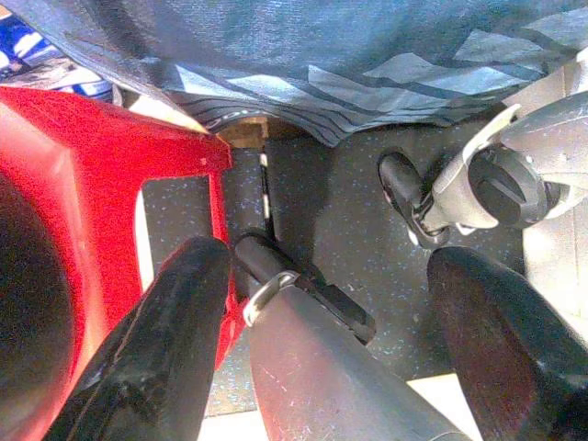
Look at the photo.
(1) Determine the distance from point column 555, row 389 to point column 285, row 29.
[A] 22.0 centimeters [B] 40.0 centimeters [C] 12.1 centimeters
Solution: A
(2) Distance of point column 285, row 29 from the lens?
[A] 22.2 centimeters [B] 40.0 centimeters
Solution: A
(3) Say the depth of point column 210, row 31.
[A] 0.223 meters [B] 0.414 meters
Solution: A
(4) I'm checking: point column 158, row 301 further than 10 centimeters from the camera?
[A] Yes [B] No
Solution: B
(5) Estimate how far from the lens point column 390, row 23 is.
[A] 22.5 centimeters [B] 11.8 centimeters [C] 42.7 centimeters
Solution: A
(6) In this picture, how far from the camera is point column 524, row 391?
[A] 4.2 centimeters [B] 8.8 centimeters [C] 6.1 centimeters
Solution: C
